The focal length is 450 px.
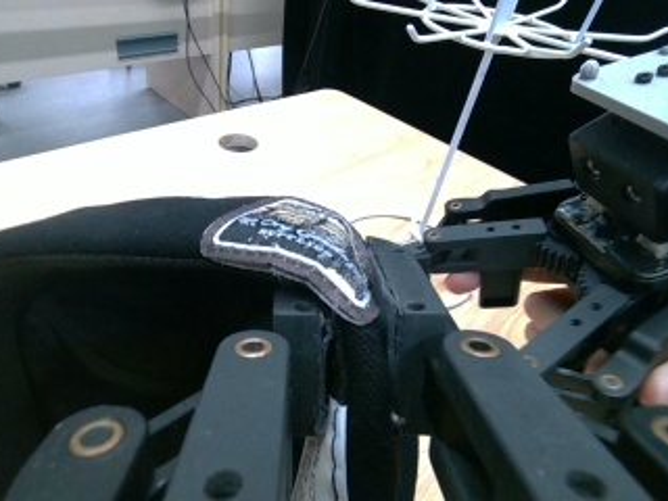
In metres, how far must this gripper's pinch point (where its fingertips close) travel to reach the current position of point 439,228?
0.10

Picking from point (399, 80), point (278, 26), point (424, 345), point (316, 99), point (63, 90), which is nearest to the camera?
point (424, 345)

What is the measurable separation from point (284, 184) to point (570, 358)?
0.38 meters

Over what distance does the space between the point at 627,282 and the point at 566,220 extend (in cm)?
3.3

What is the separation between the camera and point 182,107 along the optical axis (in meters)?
1.80

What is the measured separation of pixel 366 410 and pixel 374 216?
393mm

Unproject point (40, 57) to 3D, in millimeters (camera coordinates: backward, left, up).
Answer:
(-1189, 818, 540)

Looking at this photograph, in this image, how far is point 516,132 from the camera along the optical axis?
119.4cm

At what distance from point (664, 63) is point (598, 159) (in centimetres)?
3.7

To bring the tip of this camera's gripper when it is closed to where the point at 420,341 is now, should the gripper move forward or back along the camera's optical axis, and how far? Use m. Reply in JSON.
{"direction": "back", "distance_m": 0.032}

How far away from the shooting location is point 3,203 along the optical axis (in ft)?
1.29

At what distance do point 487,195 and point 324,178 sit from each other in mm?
322

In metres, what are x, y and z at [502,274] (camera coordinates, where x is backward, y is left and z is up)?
(-0.204, -0.073, -0.010)

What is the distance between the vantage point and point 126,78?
6.547 feet

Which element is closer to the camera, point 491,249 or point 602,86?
point 602,86

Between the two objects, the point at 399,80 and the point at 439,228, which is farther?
the point at 399,80

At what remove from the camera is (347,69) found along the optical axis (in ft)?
5.06

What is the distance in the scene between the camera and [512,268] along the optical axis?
199 mm

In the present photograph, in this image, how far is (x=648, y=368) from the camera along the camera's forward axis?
14.6 cm

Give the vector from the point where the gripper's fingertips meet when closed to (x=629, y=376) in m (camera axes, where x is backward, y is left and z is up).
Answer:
(-0.029, -0.088, -0.030)

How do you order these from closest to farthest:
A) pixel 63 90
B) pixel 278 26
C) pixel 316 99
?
1. pixel 316 99
2. pixel 278 26
3. pixel 63 90

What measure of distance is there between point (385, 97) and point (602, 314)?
1.42 meters

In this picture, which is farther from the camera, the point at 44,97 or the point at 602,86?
the point at 44,97

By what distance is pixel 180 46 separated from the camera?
57.58 inches

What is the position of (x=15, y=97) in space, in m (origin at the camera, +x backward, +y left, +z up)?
(-1.696, 1.273, 0.615)

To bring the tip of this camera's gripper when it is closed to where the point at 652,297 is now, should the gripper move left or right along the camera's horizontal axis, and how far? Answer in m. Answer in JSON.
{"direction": "right", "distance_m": 0.108}

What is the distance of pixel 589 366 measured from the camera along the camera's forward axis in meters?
0.16
